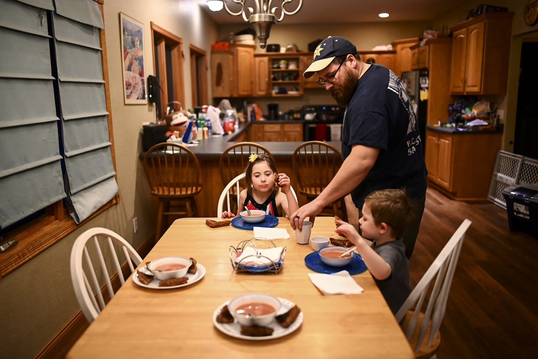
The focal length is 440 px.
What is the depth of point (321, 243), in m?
1.653
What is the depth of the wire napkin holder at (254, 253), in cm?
149.3
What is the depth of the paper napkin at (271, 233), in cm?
186.8
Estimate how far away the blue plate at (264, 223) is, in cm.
201.2
